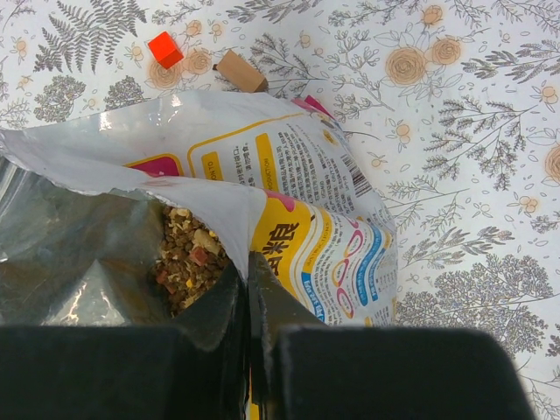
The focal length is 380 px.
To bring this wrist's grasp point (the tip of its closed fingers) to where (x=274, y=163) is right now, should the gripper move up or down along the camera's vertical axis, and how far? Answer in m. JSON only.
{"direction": "up", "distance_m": 0.044}

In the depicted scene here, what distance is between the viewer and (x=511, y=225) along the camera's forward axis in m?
0.394

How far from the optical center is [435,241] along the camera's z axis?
15.82 inches

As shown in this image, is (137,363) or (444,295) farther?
(444,295)

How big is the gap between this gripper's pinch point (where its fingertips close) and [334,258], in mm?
63

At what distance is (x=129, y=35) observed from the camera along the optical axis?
429 mm

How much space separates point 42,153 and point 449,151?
1.213 ft

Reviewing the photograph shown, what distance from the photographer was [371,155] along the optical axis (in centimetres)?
40.6

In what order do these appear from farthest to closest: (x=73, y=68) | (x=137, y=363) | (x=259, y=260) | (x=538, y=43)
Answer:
(x=73, y=68), (x=538, y=43), (x=259, y=260), (x=137, y=363)

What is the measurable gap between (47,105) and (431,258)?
477 mm

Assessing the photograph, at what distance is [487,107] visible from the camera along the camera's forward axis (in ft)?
1.293

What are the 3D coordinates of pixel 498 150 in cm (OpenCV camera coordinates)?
(21.7, -5.9, 39.4)

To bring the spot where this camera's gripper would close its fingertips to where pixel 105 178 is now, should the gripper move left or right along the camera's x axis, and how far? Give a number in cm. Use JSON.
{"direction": "left", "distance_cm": 5.3}

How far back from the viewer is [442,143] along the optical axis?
15.71 inches

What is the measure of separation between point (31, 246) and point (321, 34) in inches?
14.10

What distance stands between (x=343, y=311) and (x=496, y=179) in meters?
0.278

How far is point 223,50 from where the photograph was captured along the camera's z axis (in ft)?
1.374

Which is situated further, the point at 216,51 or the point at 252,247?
the point at 216,51

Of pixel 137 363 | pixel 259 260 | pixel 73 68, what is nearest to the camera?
pixel 137 363

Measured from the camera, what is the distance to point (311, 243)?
180 millimetres

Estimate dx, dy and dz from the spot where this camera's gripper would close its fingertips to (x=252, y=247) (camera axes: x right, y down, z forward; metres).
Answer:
(0.001, -0.005, 0.004)

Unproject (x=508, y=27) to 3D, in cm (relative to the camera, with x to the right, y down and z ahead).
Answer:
(22.5, -18.0, 39.1)

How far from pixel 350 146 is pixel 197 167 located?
0.256 metres

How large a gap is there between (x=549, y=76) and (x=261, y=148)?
34.7 centimetres

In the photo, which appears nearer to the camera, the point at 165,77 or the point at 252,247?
the point at 252,247

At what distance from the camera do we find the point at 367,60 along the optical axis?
1.327 ft

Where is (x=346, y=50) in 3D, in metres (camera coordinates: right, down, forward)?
(0.069, -0.168, 0.406)
